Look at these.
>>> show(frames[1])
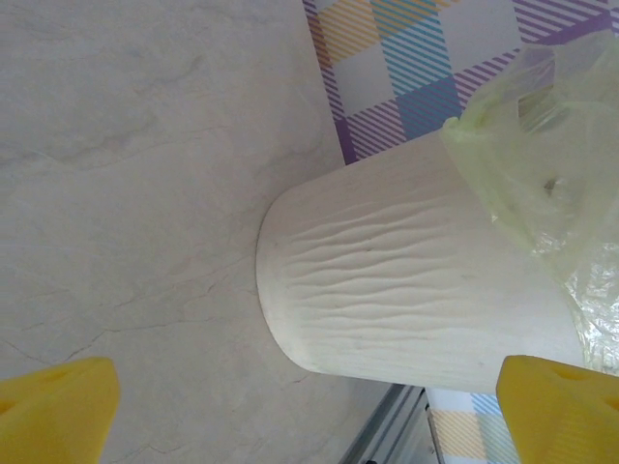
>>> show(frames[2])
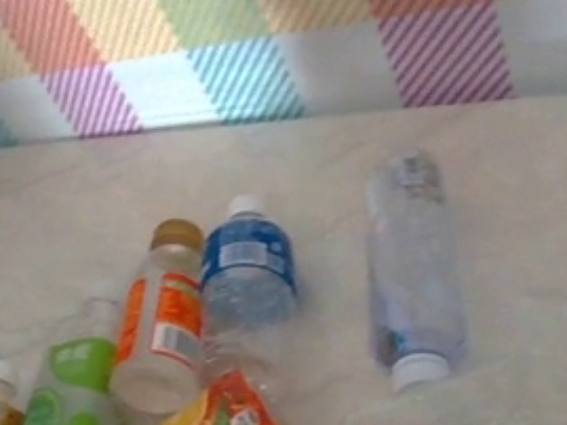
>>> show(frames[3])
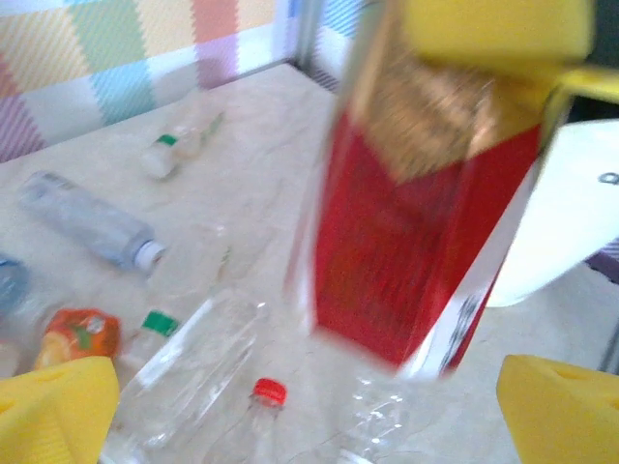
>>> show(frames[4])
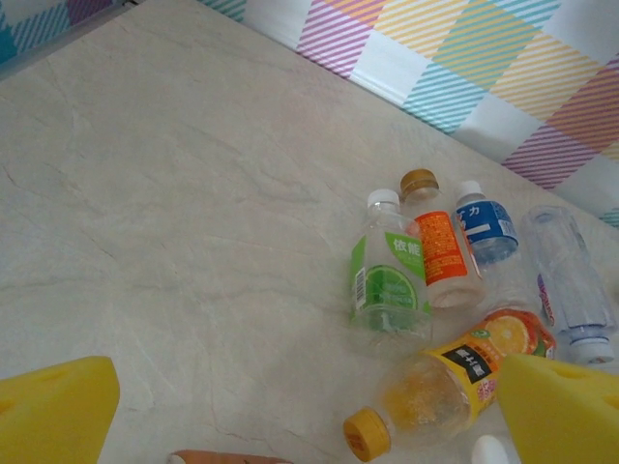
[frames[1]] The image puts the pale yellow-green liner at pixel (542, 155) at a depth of 0.222 metres.
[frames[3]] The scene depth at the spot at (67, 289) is 0.405 metres.
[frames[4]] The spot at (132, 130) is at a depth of 0.379 metres.
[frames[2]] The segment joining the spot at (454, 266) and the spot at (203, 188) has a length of 0.273 metres.
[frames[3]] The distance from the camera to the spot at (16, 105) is 0.479 metres.
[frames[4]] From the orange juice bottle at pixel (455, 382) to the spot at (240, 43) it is 0.481 metres.
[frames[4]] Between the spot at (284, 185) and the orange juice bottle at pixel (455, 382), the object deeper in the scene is the spot at (284, 185).
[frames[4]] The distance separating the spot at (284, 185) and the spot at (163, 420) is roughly 0.244 metres.
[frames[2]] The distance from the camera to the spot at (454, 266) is 0.500 metres.
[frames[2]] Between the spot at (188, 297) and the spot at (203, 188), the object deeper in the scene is the spot at (203, 188).
